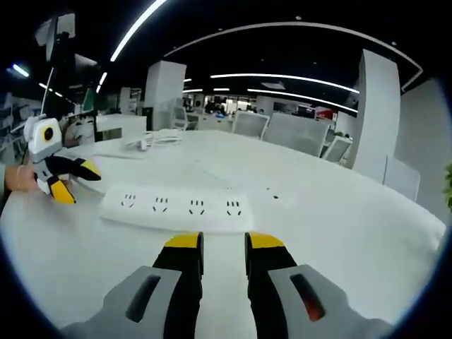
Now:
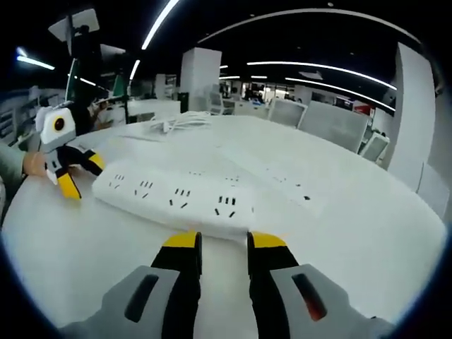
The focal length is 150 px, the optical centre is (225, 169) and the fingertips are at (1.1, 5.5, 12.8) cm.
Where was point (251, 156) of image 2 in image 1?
[226, 169]
